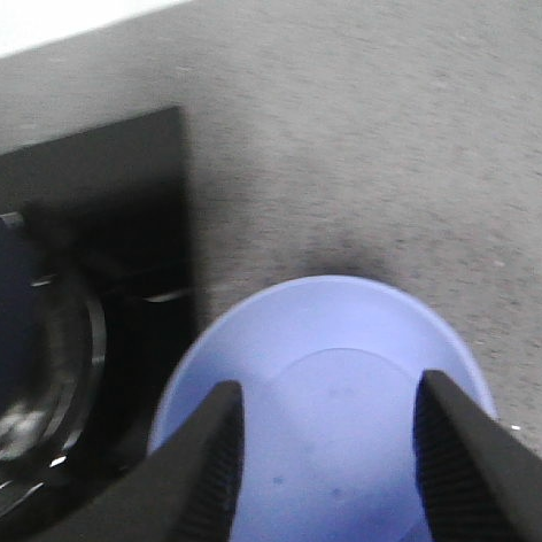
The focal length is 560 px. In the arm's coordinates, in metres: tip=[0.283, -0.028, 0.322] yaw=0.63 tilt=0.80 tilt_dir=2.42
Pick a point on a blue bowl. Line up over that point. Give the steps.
Blue bowl: at (327, 353)
Where the gripper would land: (417, 471)
Offset right in the picture ≈ -0.043 m
Offset up in the picture ≈ 0.063 m
Picture right, in the arm's axes = (cos(yaw), sin(yaw)) = (cos(0.63), sin(0.63)) = (0.808, 0.589)
Picture up, in the arm's axes = (-sin(yaw), cos(yaw)) = (-0.589, 0.808)
Move = offset right · picture right + offset up · picture up = -0.043 · (0.808, 0.589) + 0.063 · (-0.589, 0.808) = (-0.072, 0.026) m
Target = tip + move = (0.283, -0.028) + (-0.072, 0.026) = (0.211, -0.002) m
Distance to move = √((-0.072)² + 0.026²) = 0.077 m
Already lined up (within 0.02 m)? 0.077 ≥ 0.02, so no
